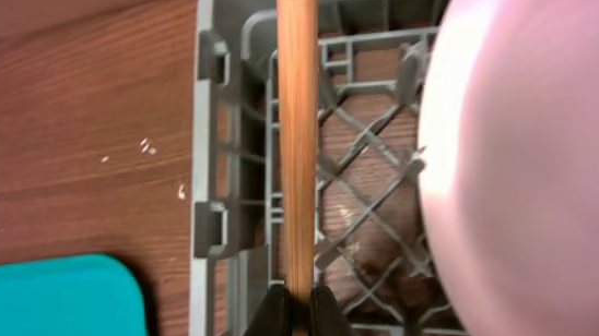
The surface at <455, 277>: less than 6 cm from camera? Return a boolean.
false

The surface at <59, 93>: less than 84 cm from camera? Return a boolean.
true

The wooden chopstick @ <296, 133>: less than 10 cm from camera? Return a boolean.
true

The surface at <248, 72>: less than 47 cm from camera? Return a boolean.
true

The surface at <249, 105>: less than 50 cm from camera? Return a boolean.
true

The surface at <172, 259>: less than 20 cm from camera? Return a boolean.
false

